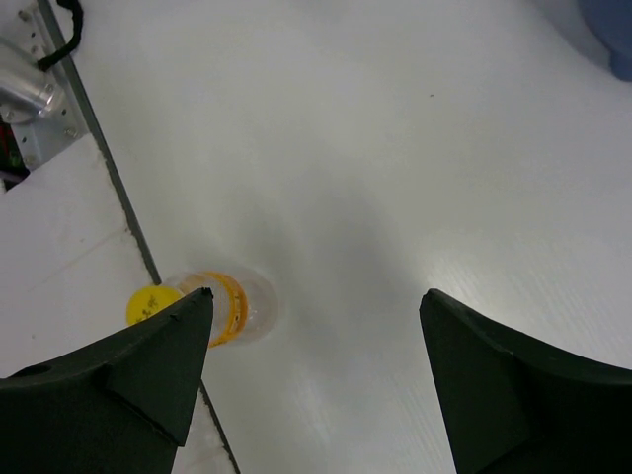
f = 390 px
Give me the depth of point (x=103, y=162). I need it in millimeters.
about 421 mm
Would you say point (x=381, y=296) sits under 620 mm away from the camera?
yes
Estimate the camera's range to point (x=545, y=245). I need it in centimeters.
about 31.5 cm
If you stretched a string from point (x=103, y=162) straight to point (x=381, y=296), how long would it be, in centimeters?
about 33.2 cm
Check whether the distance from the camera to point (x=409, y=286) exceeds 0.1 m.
yes
